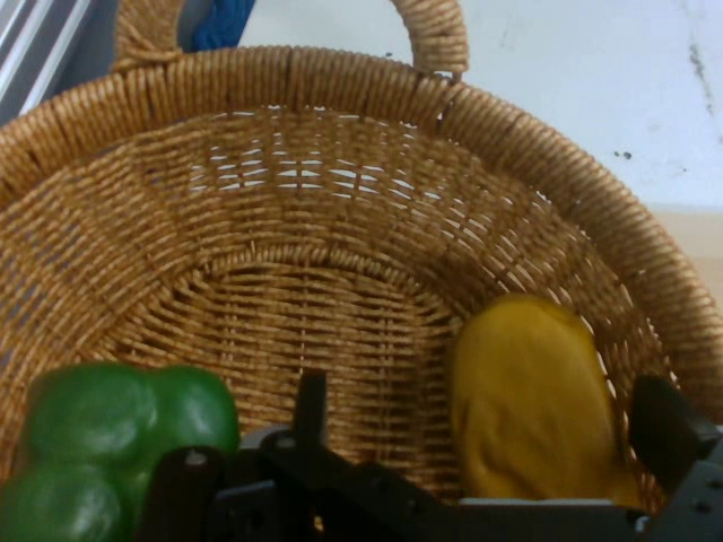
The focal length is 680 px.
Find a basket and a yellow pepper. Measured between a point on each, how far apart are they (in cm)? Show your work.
Basket: pixel (339, 168), depth ≈ 25.0 cm
Yellow pepper: pixel (531, 396), depth ≈ 19.6 cm
Gap in the image plane ≈ 9.3 cm
Depth gap = 25.0 − 19.6 = 5.4 cm
Straight-line distance = √(gap in the image plane² + depth gap²) = √(9.3² + 5.4²) = 10.8 cm
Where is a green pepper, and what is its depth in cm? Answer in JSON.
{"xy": [102, 447], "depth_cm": 16.6}
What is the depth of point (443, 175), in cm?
23.8
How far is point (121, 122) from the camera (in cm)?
22.2
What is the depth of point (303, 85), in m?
0.22
